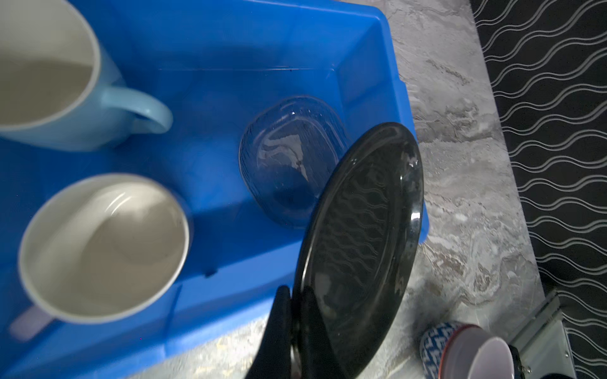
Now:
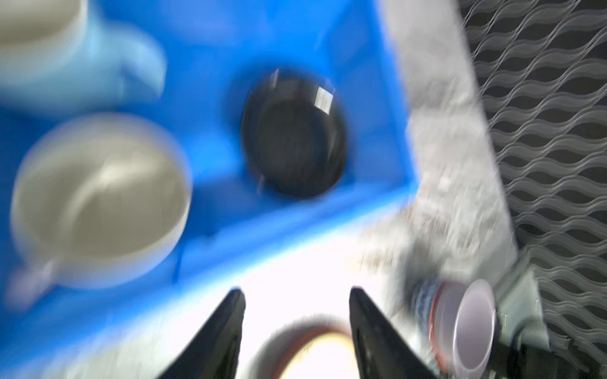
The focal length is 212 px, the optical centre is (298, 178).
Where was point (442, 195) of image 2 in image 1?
[456, 232]
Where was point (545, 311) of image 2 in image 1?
[577, 367]
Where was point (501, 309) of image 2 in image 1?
[523, 361]
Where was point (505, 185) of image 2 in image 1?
[529, 223]
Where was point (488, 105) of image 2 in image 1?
[509, 137]
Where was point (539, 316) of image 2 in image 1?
[569, 372]
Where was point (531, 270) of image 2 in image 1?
[560, 319]
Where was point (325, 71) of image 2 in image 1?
[336, 104]
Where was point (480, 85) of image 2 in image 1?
[500, 117]
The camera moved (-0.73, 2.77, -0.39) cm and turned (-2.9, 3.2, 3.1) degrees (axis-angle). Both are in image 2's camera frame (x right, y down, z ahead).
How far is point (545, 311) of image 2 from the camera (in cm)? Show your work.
Same point in image 1: (577, 367)
Lens distortion: small, but non-square pixels can throw off triangulation
Depth ~ 54.5 cm
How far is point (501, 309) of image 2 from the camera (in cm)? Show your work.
Same point in image 1: (523, 361)
Lens distortion: small, but non-square pixels can throw off triangulation
Depth ~ 46.8 cm
